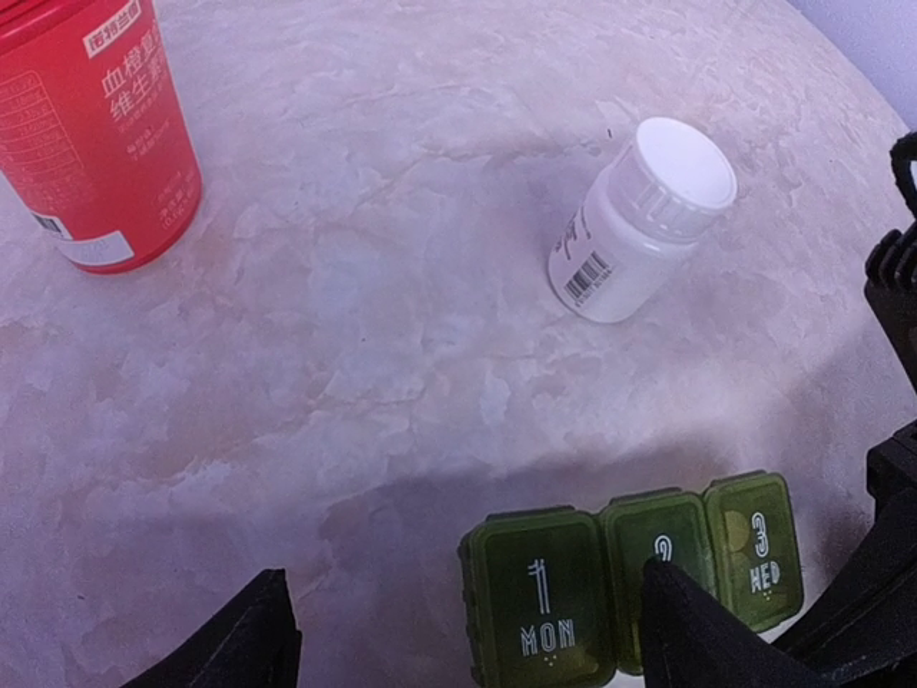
the red-orange bottle at [96, 154] side-to-side offset:
84mm left
the small white bottle at [645, 215] offset left or right:
42mm right
up-down alignment to the small white bottle at [645, 215], tool frame:
66mm up
